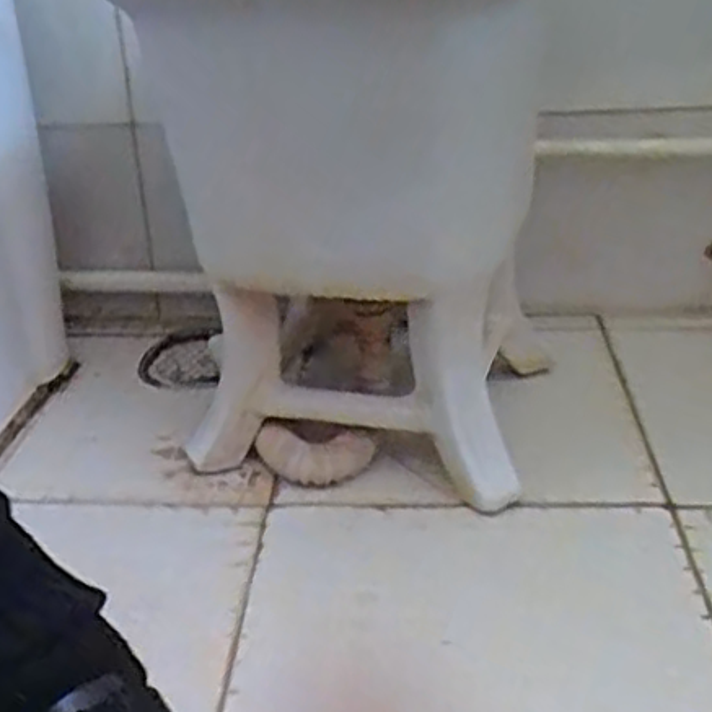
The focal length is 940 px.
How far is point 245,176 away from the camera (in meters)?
0.713

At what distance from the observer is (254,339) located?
0.790 m

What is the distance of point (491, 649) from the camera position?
641mm

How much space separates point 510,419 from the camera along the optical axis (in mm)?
867

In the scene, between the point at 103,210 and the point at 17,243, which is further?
the point at 103,210

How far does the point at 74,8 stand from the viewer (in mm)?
996

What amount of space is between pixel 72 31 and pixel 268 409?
0.495 meters

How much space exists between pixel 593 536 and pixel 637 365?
1.008ft

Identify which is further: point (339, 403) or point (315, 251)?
point (339, 403)

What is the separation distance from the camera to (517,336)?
0.960m

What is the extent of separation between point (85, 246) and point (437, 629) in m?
0.664

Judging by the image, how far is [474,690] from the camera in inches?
24.19

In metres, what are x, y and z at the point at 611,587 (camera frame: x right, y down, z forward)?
(0.184, 0.167, 0.691)

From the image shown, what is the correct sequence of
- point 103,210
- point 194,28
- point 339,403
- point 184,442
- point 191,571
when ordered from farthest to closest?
point 103,210 > point 184,442 > point 339,403 > point 191,571 > point 194,28

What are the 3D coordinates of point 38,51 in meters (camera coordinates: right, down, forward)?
(-0.355, -0.341, 1.036)

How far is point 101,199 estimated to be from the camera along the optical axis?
3.509ft

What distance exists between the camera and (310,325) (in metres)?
1.065

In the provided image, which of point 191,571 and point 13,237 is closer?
point 191,571

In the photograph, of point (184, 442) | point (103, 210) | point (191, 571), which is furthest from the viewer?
point (103, 210)

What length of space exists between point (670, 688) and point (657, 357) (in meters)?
0.463

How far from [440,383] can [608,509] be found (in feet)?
0.561

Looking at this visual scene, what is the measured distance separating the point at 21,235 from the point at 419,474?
457mm

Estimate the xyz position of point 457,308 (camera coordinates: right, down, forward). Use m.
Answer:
(0.076, -0.036, 0.711)
